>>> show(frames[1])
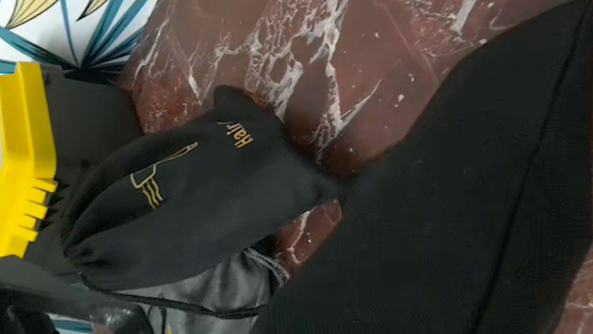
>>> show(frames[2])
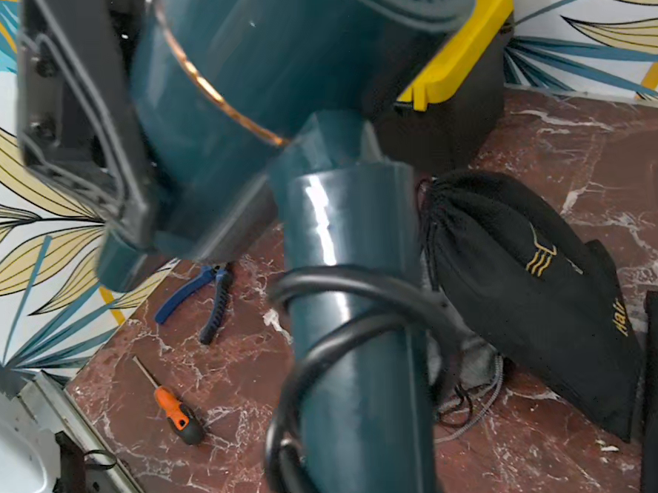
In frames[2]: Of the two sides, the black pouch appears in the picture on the right.
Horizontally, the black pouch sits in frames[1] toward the left.
